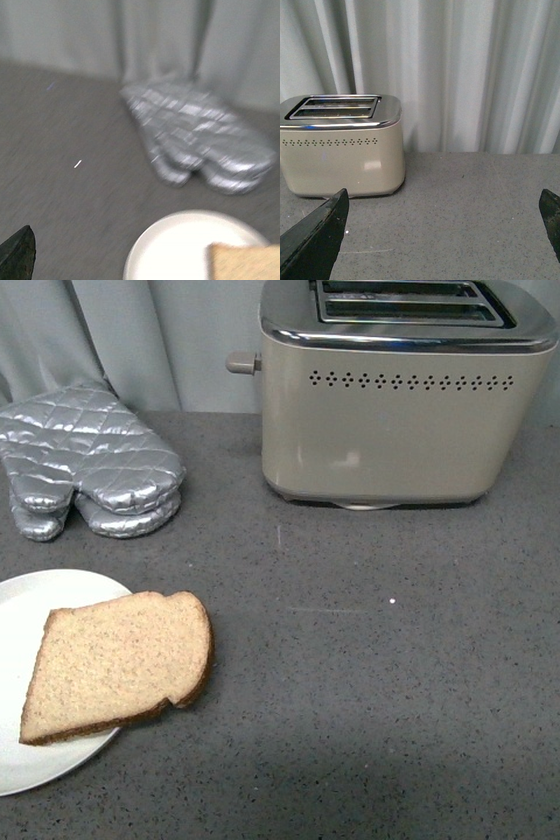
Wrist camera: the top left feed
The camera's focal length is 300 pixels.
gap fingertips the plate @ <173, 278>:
26.3 cm
